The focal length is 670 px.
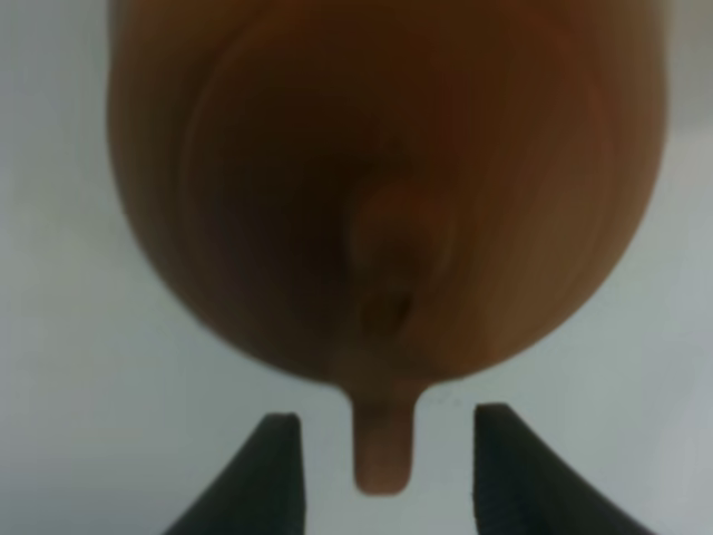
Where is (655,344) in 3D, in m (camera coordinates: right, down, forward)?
(0.083, 0.020, 0.186)

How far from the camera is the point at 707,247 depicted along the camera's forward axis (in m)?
0.170

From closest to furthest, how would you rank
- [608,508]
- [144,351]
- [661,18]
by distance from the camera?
[608,508] < [661,18] < [144,351]

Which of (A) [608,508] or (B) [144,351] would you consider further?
(B) [144,351]

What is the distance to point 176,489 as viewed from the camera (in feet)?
0.734

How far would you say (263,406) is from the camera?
0.666ft

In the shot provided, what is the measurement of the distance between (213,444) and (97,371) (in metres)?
0.042

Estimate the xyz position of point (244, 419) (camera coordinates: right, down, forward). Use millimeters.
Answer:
(-34, 45, 206)

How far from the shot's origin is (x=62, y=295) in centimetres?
18.4

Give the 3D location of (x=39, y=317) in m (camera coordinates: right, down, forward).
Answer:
(-0.087, 0.012, 0.188)

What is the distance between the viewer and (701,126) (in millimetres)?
153

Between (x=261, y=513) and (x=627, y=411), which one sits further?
(x=627, y=411)

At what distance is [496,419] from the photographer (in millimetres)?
109

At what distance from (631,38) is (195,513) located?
0.123 m

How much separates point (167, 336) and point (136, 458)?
0.052 meters

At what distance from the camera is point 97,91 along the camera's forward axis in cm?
15.3

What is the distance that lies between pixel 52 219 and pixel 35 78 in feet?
0.118

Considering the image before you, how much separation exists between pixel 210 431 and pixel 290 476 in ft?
0.370

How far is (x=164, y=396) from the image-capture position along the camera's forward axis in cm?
20.2

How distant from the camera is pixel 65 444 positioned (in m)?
0.214

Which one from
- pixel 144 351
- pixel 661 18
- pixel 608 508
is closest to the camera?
pixel 608 508

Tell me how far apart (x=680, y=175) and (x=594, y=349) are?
0.053 meters
